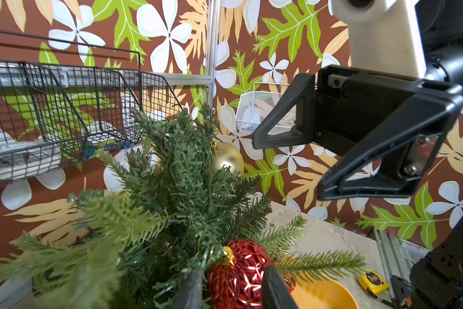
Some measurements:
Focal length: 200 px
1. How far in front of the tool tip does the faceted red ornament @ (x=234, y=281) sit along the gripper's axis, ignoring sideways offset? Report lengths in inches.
Approximately 0.9 in.
